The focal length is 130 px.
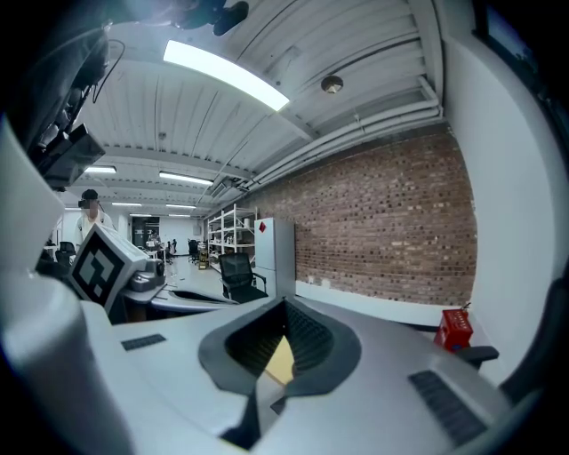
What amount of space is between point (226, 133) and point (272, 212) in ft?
5.74

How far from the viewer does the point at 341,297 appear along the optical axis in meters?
1.80

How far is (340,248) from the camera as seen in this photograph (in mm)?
1845

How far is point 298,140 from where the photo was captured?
2039mm

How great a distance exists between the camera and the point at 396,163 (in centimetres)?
128.8

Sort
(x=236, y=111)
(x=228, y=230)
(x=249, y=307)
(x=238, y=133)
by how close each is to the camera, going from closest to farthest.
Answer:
1. (x=249, y=307)
2. (x=236, y=111)
3. (x=238, y=133)
4. (x=228, y=230)

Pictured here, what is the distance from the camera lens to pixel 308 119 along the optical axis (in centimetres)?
156.4

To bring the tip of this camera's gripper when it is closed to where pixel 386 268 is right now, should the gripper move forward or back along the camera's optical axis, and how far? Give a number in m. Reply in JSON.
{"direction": "forward", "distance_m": 1.297}

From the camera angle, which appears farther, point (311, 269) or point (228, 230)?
point (228, 230)

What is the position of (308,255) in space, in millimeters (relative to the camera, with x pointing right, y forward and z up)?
(375, 2233, -419)

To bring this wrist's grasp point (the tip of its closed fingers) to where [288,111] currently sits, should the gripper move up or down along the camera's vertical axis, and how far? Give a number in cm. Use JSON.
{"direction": "up", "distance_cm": 158.9}

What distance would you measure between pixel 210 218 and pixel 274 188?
3183 mm

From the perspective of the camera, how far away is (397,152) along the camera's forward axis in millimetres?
1253

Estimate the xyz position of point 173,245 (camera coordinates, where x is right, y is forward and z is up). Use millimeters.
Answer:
(-4263, 4198, -566)

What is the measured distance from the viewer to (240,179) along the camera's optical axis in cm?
320.9

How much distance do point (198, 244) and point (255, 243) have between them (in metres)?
3.84

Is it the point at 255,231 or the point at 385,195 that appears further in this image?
the point at 255,231

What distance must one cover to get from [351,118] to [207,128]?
207.9cm

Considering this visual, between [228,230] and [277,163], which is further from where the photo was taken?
[228,230]

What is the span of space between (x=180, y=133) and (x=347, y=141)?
8.127 ft

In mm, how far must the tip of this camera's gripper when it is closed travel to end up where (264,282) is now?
1756

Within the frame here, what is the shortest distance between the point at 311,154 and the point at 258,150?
1057 mm

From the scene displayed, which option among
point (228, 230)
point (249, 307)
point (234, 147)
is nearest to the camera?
point (249, 307)

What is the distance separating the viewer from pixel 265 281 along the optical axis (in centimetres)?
172.1

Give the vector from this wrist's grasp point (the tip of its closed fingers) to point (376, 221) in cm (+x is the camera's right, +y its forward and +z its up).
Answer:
(113.1, 139.8, 16.6)

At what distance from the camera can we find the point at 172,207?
401.1cm

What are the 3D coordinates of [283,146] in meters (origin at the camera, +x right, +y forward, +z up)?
(-0.064, 2.183, 1.519)
